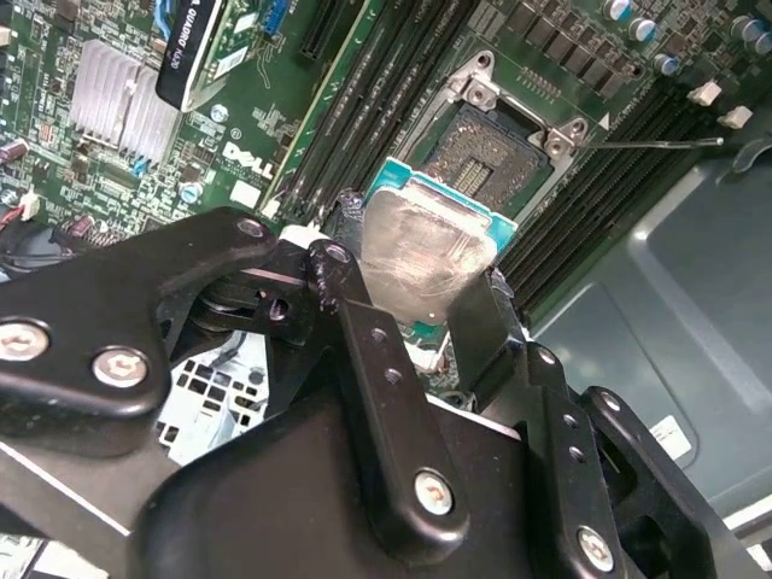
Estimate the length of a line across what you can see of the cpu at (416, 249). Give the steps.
Real size ≈ 3.8 cm
Endpoints: (364, 220), (470, 279)
Size in pixels = √((470 − 364)² + (279 − 220)²) = 121 px
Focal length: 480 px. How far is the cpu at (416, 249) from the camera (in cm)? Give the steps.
Depth = focal length × real size ÷ size in pixels = 480 × 3.8 ÷ 121 = 15.1 cm
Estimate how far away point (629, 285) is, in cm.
24.2
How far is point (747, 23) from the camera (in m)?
0.20
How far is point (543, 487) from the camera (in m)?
0.08
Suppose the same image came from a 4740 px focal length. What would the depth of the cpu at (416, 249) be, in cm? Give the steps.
Depth = focal length × real size ÷ size in pixels = 4740 × 3.8 ÷ 121 = 148.9 cm
